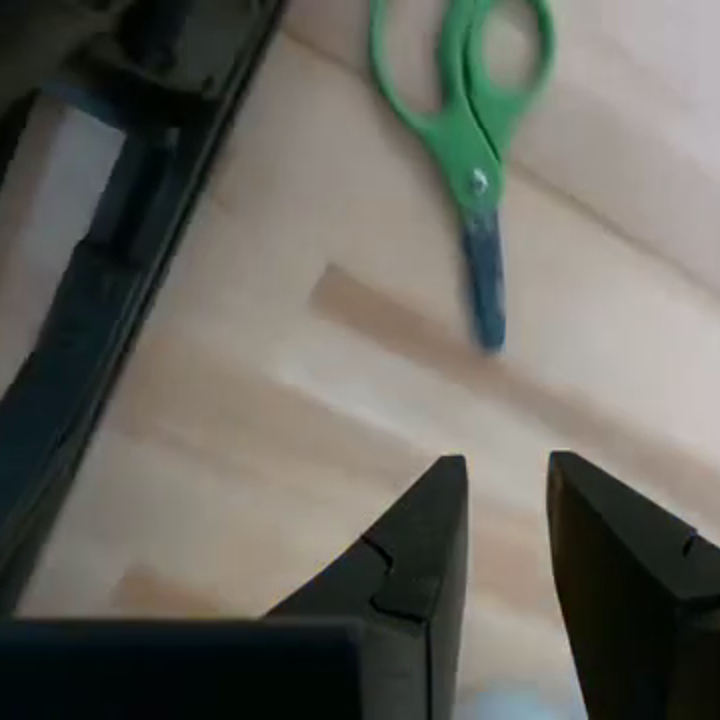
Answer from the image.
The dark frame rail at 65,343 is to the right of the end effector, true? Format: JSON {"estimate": false}
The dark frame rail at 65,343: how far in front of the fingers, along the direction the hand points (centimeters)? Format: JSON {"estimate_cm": 8.1}
